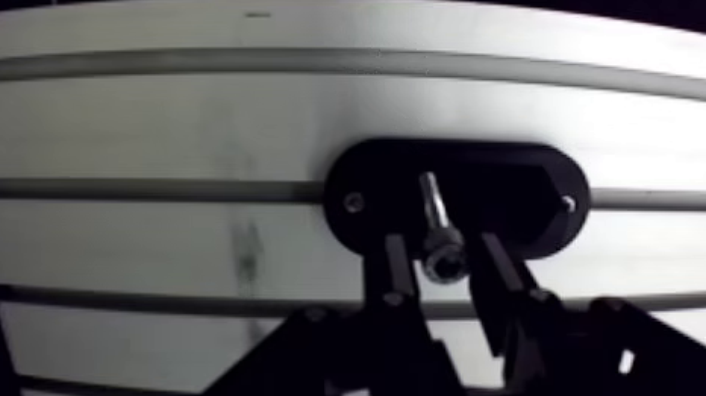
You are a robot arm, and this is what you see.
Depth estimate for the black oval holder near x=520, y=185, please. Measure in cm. ~21.2cm
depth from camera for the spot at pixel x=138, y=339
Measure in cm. ~23.7cm
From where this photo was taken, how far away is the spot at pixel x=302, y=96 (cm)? ~21.0cm
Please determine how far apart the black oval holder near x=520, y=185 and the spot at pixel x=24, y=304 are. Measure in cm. ~21.9cm
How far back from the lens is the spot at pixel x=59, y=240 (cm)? ~22.2cm
